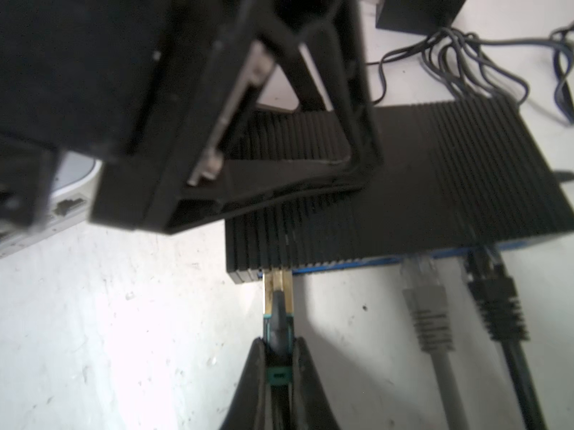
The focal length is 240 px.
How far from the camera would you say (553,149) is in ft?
0.48

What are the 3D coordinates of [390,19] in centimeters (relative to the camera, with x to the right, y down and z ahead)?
(7.1, -12.6, 16.6)

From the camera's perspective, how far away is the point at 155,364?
0.317 ft

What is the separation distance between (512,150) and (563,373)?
0.09 metres

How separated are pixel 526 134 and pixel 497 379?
0.10 meters

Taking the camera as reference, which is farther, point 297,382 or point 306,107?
point 306,107

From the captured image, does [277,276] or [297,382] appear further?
[277,276]

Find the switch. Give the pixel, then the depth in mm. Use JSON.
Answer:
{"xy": [458, 187], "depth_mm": 105}

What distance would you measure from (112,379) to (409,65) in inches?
8.88

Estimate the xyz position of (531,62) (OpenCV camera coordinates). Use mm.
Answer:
(166, -98, 169)

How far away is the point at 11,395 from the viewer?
0.09 meters

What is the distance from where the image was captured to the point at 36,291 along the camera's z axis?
0.338ft

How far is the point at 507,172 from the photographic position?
108 millimetres

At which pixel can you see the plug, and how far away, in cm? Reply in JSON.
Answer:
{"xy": [277, 298], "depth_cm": 9.2}

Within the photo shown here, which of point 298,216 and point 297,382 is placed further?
point 298,216

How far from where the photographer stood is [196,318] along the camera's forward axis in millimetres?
103

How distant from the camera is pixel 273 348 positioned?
0.09 m

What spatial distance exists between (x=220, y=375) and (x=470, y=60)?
0.23 meters

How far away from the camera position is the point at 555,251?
0.12 m
